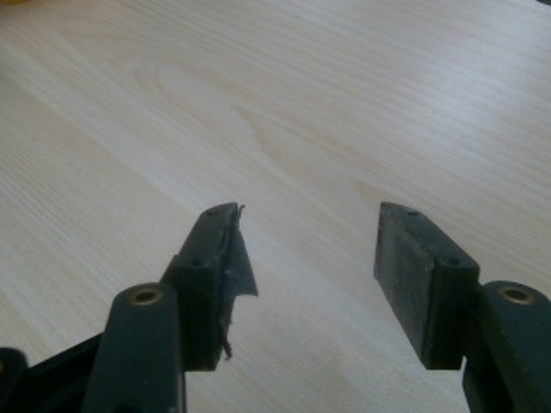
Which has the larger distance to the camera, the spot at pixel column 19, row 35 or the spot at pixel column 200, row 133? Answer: The spot at pixel column 19, row 35.
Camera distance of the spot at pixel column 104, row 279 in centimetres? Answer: 16.9 centimetres.
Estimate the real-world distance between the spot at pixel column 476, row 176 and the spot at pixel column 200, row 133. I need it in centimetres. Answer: 15.3 centimetres.
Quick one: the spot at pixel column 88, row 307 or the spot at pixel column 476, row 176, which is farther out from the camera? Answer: The spot at pixel column 476, row 176.
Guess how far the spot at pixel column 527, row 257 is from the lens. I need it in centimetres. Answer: 17.4 centimetres.
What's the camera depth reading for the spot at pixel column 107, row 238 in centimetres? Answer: 18.0 centimetres.
